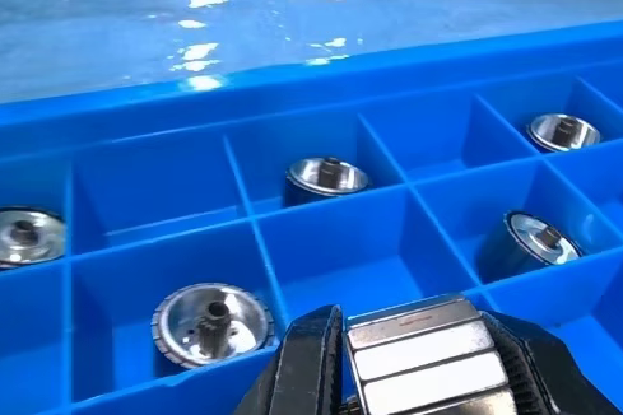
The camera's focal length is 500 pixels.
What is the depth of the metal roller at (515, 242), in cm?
16.7
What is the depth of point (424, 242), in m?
0.161
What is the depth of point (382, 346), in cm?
8.4
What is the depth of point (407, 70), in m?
0.181
